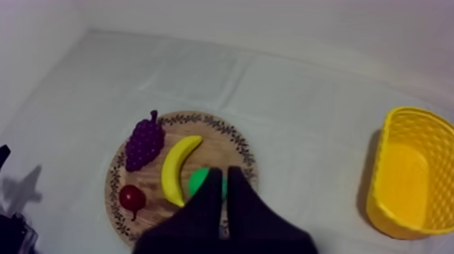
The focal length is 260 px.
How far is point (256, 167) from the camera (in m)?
0.469
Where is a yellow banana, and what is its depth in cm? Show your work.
Location: (190, 142)
Edge pixels: (168, 201), (187, 136)
Apparent size = sqrt((187 - 168)**2 + (201 - 136)**2) = 68 px
Actual size ~ 12.7 cm
Depth = focal length * actual size / apparent size = 260 * 12.7 / 68 = 48.6 cm
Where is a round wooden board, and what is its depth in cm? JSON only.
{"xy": [223, 152], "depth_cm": 49.9}
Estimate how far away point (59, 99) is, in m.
0.653
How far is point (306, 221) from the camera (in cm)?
41.7
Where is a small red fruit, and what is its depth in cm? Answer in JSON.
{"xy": [131, 196], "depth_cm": 43.6}
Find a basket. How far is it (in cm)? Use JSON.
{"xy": [410, 196], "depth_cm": 40.5}
